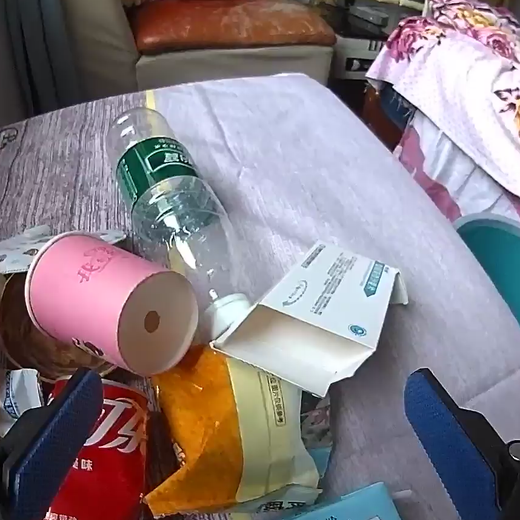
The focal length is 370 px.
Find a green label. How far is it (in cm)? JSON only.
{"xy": [156, 159], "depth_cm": 25.8}
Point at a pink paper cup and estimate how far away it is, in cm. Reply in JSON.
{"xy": [92, 295], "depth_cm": 16.5}
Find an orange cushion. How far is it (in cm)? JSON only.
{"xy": [166, 25], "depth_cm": 92.9}
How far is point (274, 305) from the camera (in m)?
0.18
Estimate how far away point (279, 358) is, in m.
0.16
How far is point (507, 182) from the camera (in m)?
0.48
